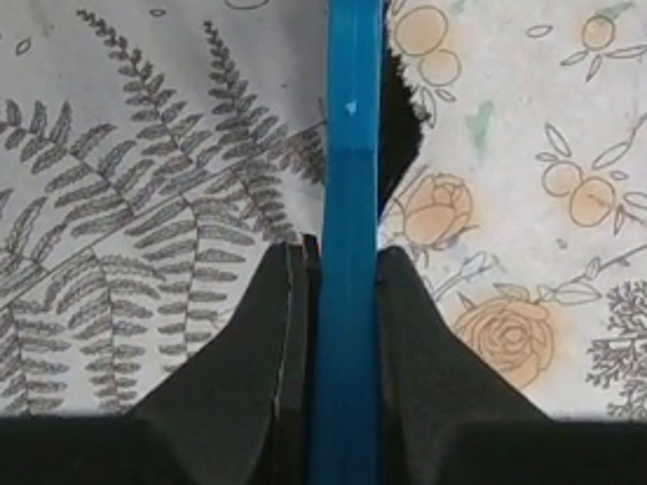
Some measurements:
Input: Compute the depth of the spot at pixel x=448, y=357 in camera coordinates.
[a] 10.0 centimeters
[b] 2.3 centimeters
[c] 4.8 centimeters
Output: [a]
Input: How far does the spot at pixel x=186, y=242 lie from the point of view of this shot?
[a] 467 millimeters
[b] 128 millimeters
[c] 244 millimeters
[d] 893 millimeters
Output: [c]
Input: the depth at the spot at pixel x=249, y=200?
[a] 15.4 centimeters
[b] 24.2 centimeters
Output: [b]
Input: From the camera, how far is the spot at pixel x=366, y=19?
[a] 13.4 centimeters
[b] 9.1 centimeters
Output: [a]
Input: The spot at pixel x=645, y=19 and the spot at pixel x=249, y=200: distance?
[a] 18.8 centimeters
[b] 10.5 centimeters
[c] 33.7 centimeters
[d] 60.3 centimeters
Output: [b]
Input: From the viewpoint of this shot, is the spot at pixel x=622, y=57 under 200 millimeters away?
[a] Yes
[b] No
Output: [b]
